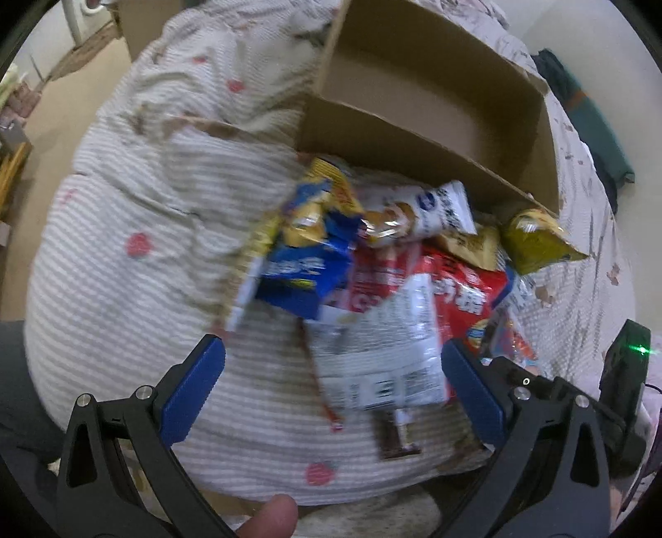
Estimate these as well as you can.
I need to know which is nearer the camera, the bed at pixel (124, 248) or the white packet at pixel (381, 352). Answer in a sentence. Answer: The white packet is closer to the camera.
How far does the surface at (473, 98) lie from the point of view of this shot? A rough figure will do. Answer in a sentence. Answer: The depth is 26 cm.
Find the real distance, not the image one, between the bed at pixel (124, 248) and the surface at (466, 133). A rough figure will do. Tell me briefly. Answer: About 39 cm, straight-line.
Along the viewing direction, how far away is the surface at (466, 133)? A rough figure will do. Answer in a sentence. Answer: I'd estimate 26 cm.
Depth to the surface at (168, 181), please. A rough figure will do. Tell me briefly. Answer: 17 cm, roughly.
Which sits closer to the camera, the surface at (249, 443) or the surface at (295, 53), in this frame? Tell me briefly. Answer: Closer: the surface at (249, 443)
Find the real distance, not the image one, between the surface at (249, 443) and the white packet at pixel (381, 352). A rough figure will do. Tell me briefly. Answer: Close to 11 cm.
